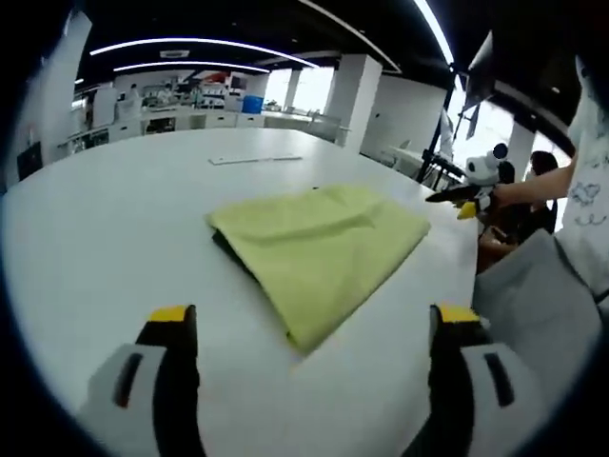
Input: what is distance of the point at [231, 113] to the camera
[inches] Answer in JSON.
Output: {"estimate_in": 79.5}
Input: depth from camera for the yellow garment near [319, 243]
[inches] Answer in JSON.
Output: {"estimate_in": 10.5}
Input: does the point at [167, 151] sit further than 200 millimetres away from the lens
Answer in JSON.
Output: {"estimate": true}
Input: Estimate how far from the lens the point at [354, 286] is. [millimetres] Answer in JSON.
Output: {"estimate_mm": 213}
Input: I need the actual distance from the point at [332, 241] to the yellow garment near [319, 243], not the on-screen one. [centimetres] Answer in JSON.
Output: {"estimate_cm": 2.1}
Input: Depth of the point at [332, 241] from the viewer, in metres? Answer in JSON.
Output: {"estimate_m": 0.276}
